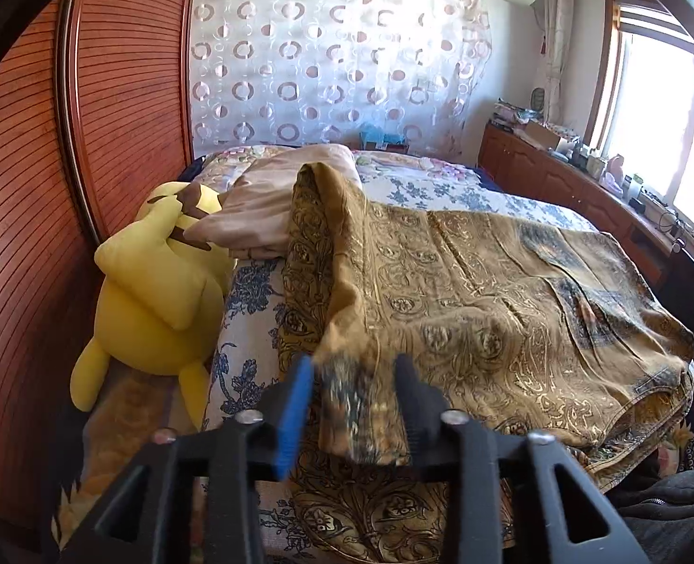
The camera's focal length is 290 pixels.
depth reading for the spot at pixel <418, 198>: 42 centimetres
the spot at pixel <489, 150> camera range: 203 centimetres
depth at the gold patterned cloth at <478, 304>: 21 centimetres
